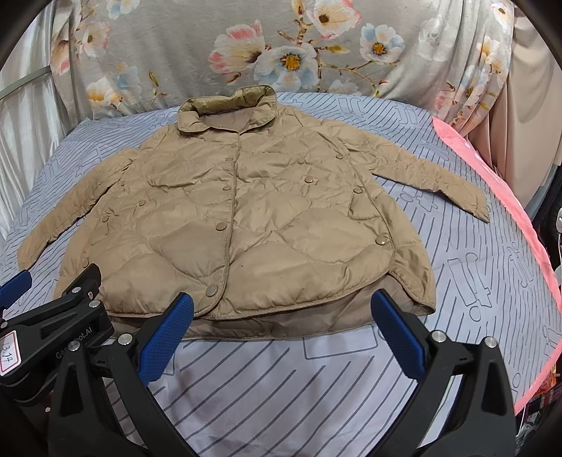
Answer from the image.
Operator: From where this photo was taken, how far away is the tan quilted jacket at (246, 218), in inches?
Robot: 9.7 in.
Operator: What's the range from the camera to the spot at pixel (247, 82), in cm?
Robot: 59.0 cm.
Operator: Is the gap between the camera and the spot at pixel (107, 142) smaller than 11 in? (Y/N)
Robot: N.
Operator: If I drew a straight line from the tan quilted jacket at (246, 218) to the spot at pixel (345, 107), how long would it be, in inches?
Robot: 23.1 in.
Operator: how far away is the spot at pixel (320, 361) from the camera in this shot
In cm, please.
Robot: 16.5 cm.
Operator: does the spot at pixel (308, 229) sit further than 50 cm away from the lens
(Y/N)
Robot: N.
